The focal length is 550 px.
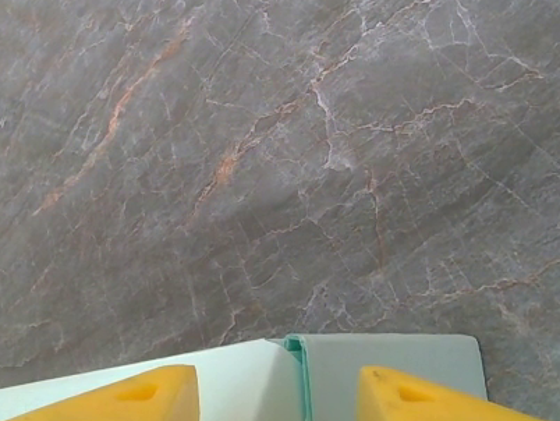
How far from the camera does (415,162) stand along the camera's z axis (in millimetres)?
211

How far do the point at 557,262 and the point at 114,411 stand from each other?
14.9cm

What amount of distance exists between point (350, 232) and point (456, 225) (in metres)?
0.044

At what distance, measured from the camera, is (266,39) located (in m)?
0.276

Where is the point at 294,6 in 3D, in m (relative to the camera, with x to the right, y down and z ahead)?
(0.007, -0.102, 0.269)

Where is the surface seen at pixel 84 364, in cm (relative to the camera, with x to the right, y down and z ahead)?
(-11.2, 8.8, 31.5)

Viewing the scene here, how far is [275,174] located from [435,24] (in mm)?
95

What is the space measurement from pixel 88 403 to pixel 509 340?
0.472 ft

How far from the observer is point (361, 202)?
22.3cm

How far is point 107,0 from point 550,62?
12.30 inches

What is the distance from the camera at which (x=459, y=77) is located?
207 mm

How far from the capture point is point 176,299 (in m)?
0.278

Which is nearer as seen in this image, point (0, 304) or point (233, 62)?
point (233, 62)

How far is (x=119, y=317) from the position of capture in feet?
0.995

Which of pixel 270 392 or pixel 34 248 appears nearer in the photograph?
pixel 270 392

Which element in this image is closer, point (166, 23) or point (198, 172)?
point (198, 172)

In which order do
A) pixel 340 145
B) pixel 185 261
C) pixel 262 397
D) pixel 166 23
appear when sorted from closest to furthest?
1. pixel 262 397
2. pixel 340 145
3. pixel 185 261
4. pixel 166 23

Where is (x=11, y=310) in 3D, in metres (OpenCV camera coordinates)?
(-0.185, 0.069, 0.377)

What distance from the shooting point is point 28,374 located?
1.138ft

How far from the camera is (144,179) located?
315 millimetres

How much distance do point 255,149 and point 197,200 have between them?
1.71 inches

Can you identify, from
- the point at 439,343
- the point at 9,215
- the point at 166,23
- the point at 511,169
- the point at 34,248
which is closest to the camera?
the point at 439,343

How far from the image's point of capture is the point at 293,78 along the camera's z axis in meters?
0.260
